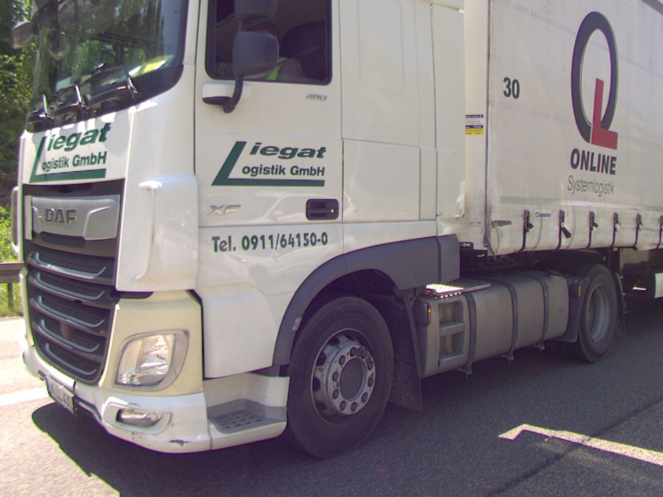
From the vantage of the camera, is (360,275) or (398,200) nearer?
(398,200)

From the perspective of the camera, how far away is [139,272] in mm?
3440

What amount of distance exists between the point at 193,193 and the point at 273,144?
519 mm

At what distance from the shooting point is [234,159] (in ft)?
10.2

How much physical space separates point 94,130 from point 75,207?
0.58 meters

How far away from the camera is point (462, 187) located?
4514mm

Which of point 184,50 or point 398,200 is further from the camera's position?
point 398,200

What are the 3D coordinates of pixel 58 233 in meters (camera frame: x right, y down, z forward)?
(-2.09, -0.11, 4.39)

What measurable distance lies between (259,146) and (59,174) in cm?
206

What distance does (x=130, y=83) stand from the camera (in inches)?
139

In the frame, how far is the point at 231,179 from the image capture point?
3.06m

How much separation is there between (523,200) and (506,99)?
83 centimetres

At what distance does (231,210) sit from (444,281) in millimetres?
2056

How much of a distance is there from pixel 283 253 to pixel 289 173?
1.40ft

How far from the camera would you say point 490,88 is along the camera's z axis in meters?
4.84

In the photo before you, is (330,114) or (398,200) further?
(398,200)

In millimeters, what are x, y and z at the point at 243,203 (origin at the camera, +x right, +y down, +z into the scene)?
(-475, -230, 3140)

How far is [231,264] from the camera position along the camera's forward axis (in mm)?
3047

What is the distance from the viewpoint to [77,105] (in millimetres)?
4248

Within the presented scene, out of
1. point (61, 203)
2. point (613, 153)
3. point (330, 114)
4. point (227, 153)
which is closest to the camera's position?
point (227, 153)

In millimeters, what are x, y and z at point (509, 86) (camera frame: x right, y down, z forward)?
(1442, -1270, 4872)

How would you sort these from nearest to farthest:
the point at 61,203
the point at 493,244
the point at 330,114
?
the point at 330,114 < the point at 61,203 < the point at 493,244

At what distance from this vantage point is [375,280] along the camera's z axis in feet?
14.6
